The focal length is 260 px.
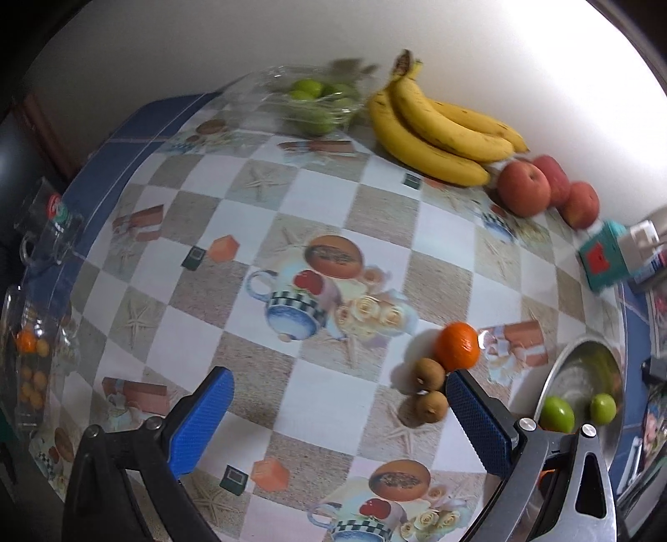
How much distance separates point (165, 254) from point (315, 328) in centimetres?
17.5

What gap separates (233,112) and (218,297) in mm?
315

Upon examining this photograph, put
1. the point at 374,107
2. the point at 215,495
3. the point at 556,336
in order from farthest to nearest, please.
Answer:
the point at 374,107 → the point at 556,336 → the point at 215,495

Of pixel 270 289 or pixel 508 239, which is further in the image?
pixel 508 239

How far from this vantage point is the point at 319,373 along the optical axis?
0.19m

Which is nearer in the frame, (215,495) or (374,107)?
(215,495)

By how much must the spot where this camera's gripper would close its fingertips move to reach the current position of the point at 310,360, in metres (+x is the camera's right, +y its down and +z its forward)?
(-0.021, 0.017, 0.066)

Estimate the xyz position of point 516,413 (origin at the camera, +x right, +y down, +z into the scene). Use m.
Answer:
(0.173, 0.116, 0.183)

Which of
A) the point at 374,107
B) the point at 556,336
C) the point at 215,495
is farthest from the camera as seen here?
the point at 374,107

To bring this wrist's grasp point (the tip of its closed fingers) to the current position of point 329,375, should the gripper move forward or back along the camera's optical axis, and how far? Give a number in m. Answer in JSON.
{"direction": "forward", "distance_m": 0.062}

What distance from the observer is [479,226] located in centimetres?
24.7

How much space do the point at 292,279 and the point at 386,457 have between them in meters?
0.17

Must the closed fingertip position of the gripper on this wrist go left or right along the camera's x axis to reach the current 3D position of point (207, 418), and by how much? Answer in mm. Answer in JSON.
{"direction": "left", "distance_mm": 49}

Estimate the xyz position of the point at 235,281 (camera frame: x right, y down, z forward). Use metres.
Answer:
(-0.090, -0.011, 0.214)

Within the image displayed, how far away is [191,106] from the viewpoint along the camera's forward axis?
326 millimetres

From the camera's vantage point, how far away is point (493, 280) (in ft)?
0.74

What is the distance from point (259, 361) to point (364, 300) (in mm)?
100

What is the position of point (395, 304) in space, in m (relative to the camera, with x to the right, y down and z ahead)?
(0.049, 0.009, 0.214)

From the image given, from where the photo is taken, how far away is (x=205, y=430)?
0.250ft

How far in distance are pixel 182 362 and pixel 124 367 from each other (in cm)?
7.5

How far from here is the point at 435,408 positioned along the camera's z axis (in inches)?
6.53

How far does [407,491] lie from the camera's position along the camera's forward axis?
0.524 feet

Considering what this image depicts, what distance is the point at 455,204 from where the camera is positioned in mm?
255

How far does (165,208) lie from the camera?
0.24m

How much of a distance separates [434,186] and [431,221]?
55 millimetres

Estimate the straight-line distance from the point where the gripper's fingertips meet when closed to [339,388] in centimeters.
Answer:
7.1
